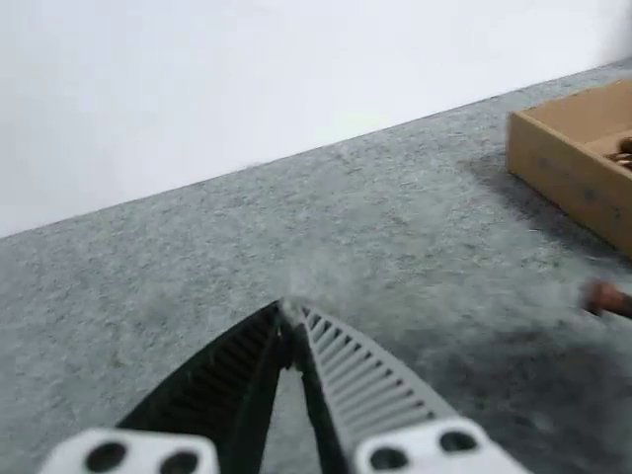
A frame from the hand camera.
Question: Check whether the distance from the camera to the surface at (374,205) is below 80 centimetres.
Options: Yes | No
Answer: Yes

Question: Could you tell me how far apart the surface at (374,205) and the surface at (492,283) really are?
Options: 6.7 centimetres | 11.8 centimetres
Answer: 11.8 centimetres

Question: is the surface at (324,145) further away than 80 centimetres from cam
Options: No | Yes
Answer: No

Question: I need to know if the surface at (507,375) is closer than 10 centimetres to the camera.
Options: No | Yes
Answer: No

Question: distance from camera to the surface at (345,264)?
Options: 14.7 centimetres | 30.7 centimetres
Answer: 30.7 centimetres

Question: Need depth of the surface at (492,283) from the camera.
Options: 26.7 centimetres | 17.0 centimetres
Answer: 26.7 centimetres

